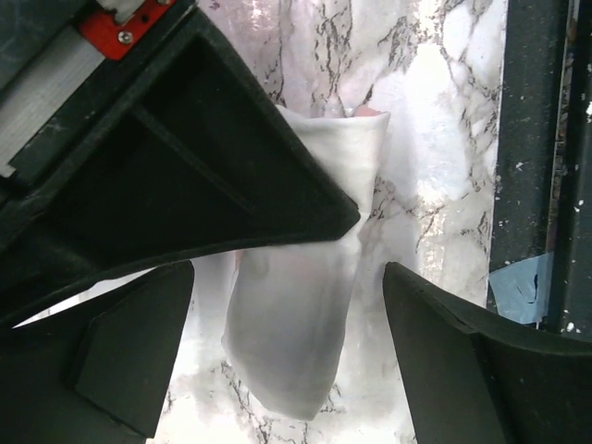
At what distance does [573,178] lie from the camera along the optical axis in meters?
0.141

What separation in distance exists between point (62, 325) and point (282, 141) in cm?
6.9

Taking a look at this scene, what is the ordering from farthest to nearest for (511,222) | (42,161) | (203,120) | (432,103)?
(511,222) → (432,103) → (203,120) → (42,161)

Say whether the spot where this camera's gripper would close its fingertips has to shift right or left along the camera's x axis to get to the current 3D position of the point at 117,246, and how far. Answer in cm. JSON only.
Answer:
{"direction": "left", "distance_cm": 4.0}

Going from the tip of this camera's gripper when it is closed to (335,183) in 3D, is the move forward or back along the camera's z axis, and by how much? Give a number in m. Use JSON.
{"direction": "back", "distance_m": 0.032}

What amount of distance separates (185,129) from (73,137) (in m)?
0.025

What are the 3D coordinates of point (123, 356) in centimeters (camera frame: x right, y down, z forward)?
(-4.5, 3.4, 9.3)

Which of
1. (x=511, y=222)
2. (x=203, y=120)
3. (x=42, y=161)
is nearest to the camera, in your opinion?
(x=42, y=161)

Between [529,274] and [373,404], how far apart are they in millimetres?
93

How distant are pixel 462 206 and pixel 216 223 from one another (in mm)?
97

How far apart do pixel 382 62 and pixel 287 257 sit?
0.266ft

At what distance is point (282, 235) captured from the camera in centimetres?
11.6

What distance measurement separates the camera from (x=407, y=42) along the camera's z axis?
0.133 metres

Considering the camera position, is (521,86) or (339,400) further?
(339,400)

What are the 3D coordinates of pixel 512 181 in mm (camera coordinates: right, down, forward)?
(92, -19, 155)

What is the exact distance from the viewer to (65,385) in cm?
7.0

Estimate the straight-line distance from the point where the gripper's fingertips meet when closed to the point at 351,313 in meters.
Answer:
0.037

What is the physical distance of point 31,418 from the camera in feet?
0.213

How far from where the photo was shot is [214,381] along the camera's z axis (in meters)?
0.175

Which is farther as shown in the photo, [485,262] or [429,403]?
[485,262]

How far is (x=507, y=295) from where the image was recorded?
16.4 centimetres

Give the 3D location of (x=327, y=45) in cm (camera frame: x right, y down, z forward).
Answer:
(1.1, -6.8, 13.6)

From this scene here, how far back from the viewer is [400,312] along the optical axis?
120 millimetres

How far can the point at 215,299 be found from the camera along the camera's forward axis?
0.165 metres

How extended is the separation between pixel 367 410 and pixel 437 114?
13.5 cm

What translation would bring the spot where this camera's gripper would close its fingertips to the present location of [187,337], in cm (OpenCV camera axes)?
(-4.6, 3.4, 2.2)
